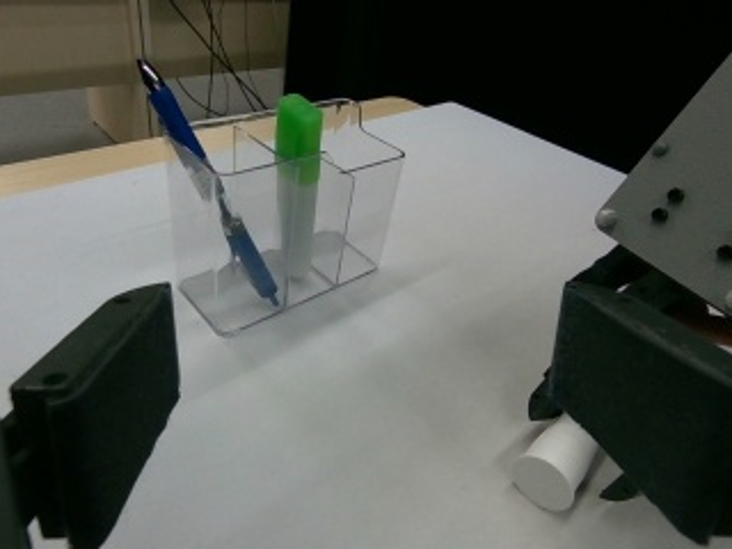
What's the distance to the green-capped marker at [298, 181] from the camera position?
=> Around 24.4 centimetres.
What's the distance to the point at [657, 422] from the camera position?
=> Around 7.7 centimetres.
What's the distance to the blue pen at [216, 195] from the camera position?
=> Around 22.3 centimetres.
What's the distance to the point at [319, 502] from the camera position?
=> Around 20.7 centimetres.
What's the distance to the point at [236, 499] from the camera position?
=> Around 20.1 centimetres.
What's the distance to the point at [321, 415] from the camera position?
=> Around 24.2 centimetres.
